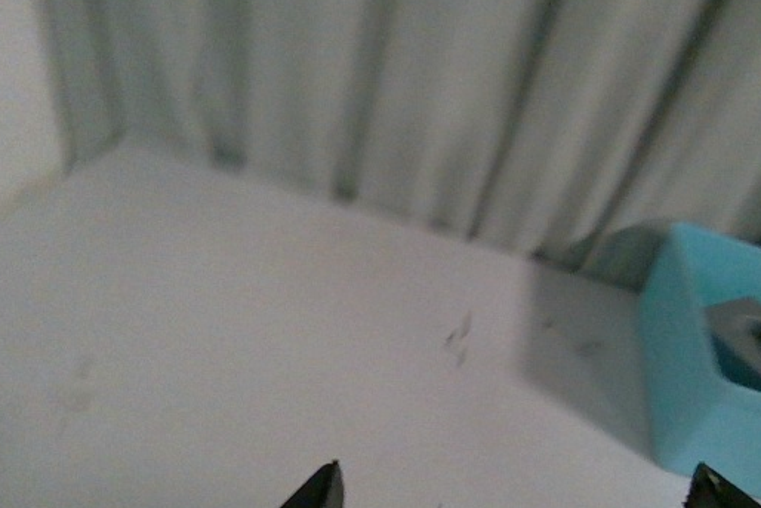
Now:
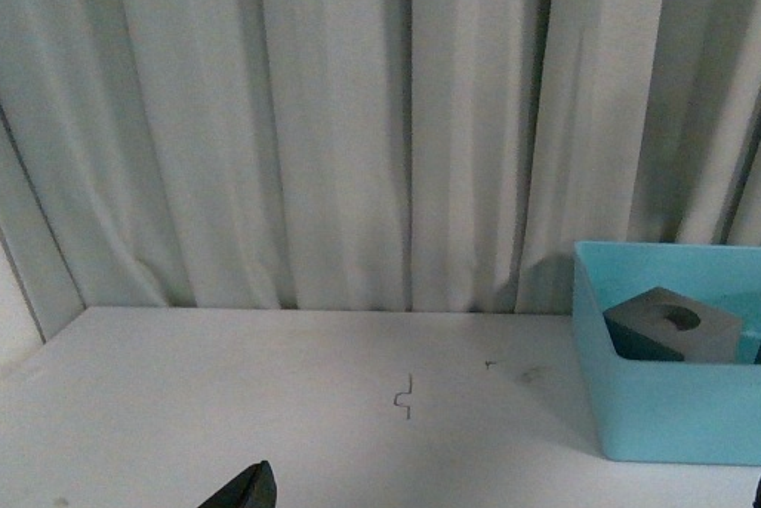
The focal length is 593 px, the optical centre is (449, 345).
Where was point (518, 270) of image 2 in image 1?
[600, 231]
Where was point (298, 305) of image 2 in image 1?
[354, 202]
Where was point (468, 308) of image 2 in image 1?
[533, 253]
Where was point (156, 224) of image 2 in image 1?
[222, 68]
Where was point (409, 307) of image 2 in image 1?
[472, 236]
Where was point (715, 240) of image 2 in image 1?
out of view
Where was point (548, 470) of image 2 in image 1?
[597, 461]
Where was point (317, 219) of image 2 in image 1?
[407, 116]
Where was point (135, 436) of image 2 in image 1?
[165, 309]
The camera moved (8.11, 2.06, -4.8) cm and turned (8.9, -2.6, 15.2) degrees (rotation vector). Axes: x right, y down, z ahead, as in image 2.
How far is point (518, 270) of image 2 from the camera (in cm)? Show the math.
In image 1: (600, 231)
Lens distortion: small
Without the rotation = (600, 231) rotated by (-8.9, 2.6, -15.2) degrees = (602, 284)
Disparity in x = 602 - 518 = 84 px
Pixels from centre = 602 - 449 = 153 px
Depth = (focal length * move right - pixels from centre * move ahead) / disparity = (593 * 8.11 - 153 * (-4.8)) / 84 = (4809.23 - (-734.4)) / 84 = 5543.63 / 84 = 66.0 cm
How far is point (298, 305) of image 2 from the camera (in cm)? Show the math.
In image 1: (354, 202)
Lens distortion: small
Without the rotation = (354, 202) rotated by (-8.9, 2.6, -15.2) degrees = (362, 322)
Disparity in x = 362 - 298 = 64 px
Pixels from centre = 362 - 449 = -87 px
Depth = (focal length * move right - pixels from centre * move ahead) / disparity = (593 * 8.11 - (-87) * (-4.8)) / 64 = (4809.23 - 417.6) / 64 = 4391.63 / 64 = 68.6 cm
